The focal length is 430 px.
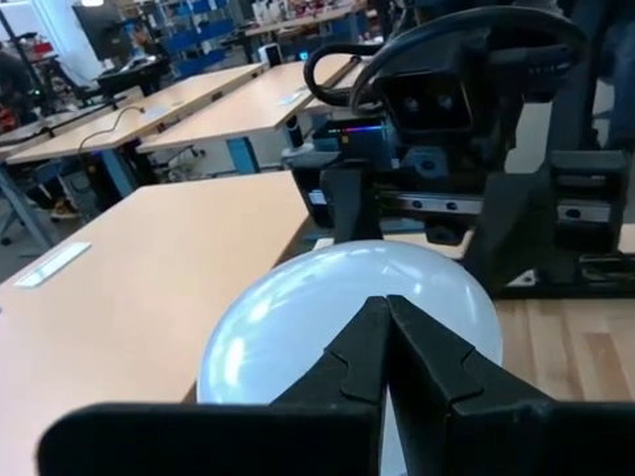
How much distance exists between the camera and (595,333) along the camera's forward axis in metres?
0.472

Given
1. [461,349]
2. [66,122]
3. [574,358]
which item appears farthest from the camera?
[66,122]

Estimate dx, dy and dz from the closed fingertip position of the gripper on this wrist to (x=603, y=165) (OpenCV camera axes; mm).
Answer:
(104, -51, 66)

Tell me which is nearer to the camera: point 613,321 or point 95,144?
point 613,321

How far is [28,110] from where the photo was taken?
130.00 inches

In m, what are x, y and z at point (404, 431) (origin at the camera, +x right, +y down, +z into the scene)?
(0.018, 0.039, 0.085)

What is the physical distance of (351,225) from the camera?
229 mm

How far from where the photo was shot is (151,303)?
82.1cm

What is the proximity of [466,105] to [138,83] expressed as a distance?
3.796 metres

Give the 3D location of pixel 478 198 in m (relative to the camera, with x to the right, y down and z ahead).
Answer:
(0.084, -0.020, 0.218)

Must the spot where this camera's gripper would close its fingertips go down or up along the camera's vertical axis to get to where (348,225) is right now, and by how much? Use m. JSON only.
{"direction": "up", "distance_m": 0.027}

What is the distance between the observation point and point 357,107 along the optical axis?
0.232 meters

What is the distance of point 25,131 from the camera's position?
9.633 feet

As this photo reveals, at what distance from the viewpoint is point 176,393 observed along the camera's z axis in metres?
0.602

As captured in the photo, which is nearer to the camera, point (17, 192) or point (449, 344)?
point (449, 344)

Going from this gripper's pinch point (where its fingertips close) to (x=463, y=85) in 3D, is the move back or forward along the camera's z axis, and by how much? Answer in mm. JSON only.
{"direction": "forward", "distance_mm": 83}

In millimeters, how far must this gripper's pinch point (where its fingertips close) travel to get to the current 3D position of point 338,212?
130

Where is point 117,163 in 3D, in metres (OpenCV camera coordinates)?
(-1.092, -0.409, 2.431)

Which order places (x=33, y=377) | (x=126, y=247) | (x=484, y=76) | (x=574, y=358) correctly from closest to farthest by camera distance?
(x=484, y=76) < (x=574, y=358) < (x=33, y=377) < (x=126, y=247)

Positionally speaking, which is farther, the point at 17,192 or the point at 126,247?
the point at 17,192

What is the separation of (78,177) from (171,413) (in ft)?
11.825

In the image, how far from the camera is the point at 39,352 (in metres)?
0.778

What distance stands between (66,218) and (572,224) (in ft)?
13.114

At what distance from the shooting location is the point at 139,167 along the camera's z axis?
2569 mm

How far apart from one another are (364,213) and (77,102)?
12.356 feet

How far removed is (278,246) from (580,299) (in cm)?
54.9

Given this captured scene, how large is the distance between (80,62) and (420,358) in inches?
166.96
